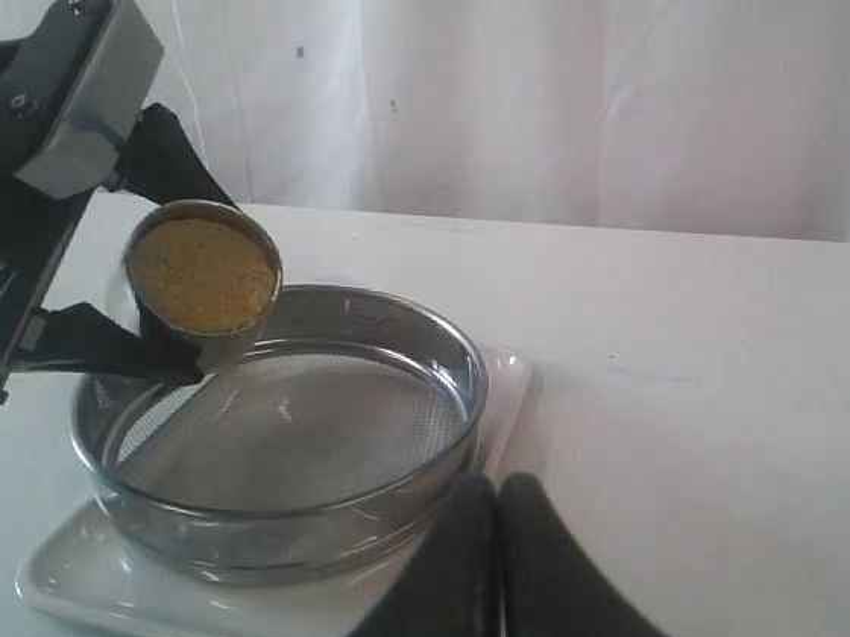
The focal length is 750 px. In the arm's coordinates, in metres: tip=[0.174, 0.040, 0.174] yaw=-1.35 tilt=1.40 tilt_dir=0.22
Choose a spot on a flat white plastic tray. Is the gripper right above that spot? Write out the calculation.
Flat white plastic tray: pixel (91, 584)
Where the gripper would land: below the picture
Offset right in the picture ≈ -0.171 m
Offset up in the picture ≈ 0.148 m
Picture right, in the arm's axes = (cos(yaw), sin(yaw)) = (cos(-1.35), sin(-1.35)) = (0.219, -0.976)
Picture up, in the arm's axes = (-sin(yaw), cos(yaw)) = (0.976, 0.219)
Move = offset right * picture right + offset up * picture up = -0.171 * (0.219, -0.976) + 0.148 * (0.976, 0.219) = (0.107, 0.199) m
New position = tip + move = (0.174, 0.040) + (0.107, 0.199) = (0.281, 0.239) m
Distance to move = sqrt(0.107^2 + 0.199^2) = 0.226 m
Lined up (within 0.02 m)? 0.226 >= 0.02, so no
